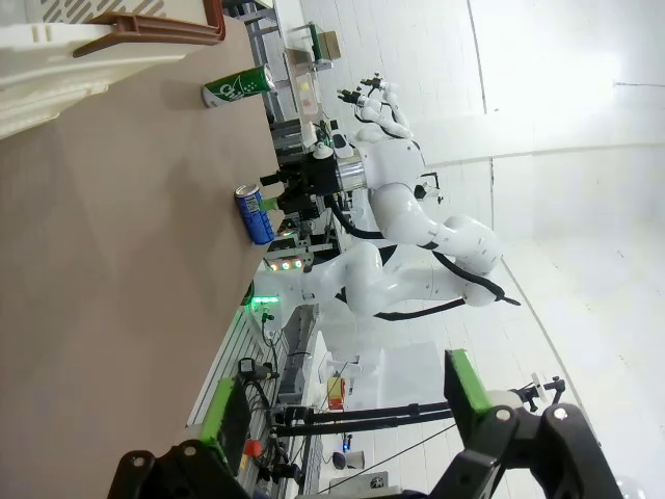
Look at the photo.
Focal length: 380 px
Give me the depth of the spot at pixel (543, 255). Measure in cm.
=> 393.3 centimeters
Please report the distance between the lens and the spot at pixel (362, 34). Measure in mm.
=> 3434 millimeters
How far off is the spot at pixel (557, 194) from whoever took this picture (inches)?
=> 157.1 inches
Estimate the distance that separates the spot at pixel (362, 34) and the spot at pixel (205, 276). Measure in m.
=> 3.722 meters
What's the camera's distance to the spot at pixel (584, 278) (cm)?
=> 339.0 centimeters
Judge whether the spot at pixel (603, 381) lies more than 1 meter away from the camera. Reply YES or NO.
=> YES
